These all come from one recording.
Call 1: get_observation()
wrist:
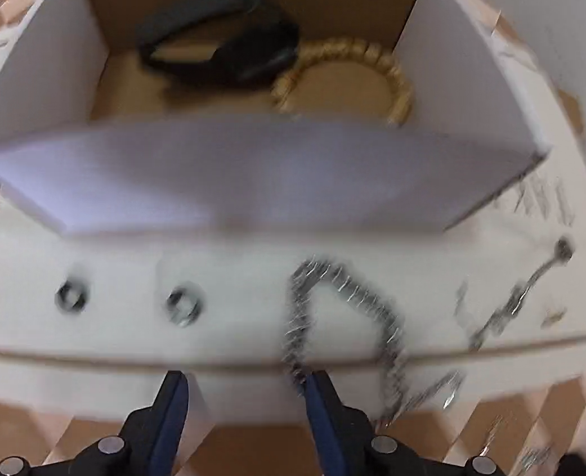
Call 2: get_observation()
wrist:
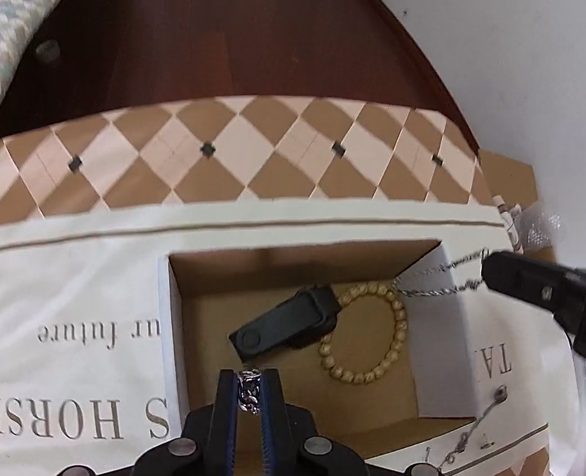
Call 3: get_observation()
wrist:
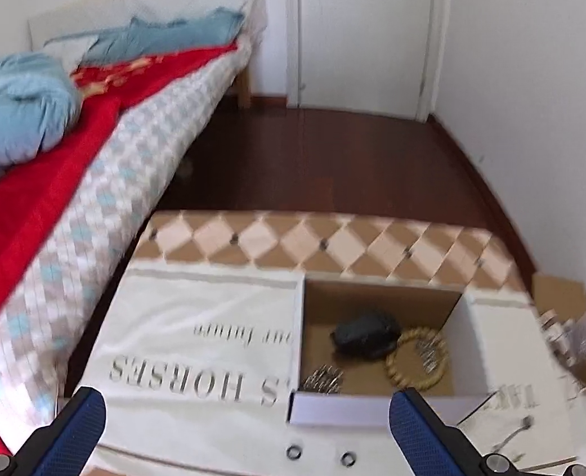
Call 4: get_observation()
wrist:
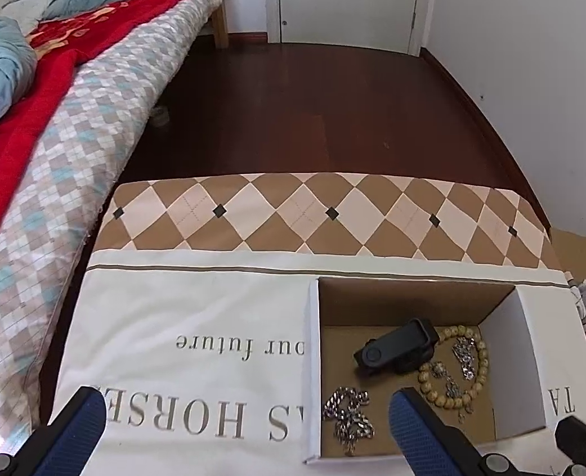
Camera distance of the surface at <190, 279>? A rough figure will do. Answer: About 31 cm.
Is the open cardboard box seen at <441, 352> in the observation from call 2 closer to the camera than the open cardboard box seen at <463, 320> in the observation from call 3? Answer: Yep.
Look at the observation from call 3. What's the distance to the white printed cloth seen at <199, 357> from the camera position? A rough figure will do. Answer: About 33 cm.
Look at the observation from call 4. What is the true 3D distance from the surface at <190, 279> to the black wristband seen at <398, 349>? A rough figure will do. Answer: About 20 cm.
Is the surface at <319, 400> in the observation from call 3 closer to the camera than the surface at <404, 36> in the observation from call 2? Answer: Yep.
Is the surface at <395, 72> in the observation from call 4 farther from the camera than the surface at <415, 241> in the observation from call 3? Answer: Yep.
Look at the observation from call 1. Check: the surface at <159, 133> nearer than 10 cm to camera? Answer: Yep.
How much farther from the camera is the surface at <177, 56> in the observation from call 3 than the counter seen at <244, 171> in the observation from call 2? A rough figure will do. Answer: 104 cm.
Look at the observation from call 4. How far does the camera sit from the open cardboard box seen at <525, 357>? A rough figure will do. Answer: About 22 cm.
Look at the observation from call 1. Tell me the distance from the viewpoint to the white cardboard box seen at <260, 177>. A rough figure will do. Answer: About 10 cm.
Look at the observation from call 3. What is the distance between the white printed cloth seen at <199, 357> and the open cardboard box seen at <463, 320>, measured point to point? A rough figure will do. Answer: About 28 cm.
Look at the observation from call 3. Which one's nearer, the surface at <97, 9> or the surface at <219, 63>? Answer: The surface at <219, 63>.
